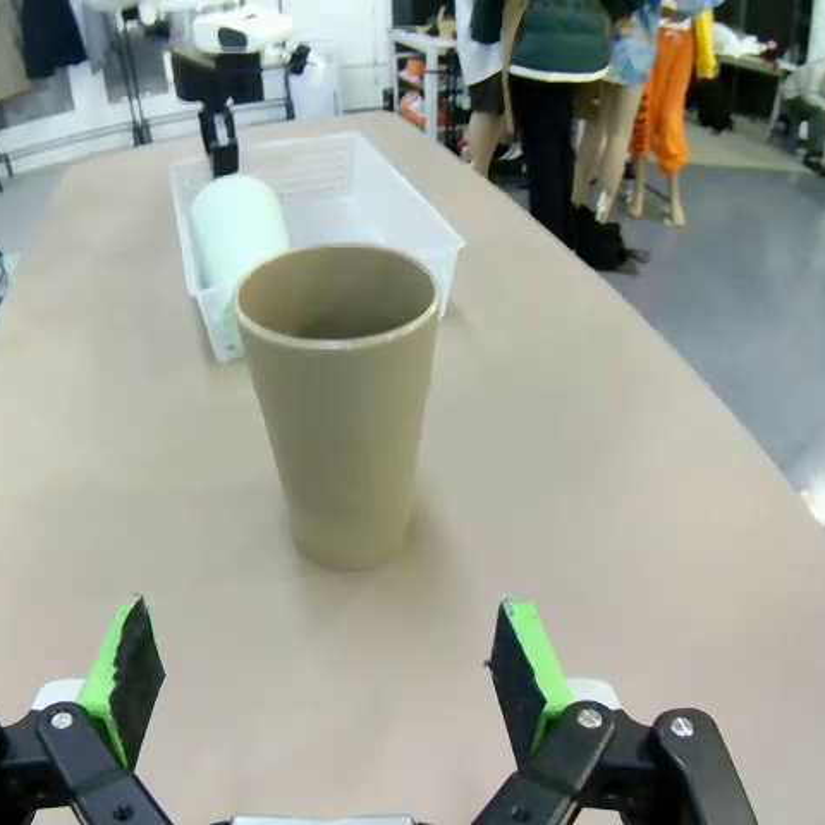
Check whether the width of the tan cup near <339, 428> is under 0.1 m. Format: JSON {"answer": true}
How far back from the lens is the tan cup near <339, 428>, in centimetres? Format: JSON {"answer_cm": 25.4}
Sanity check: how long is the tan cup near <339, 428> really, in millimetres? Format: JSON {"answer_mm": 168}
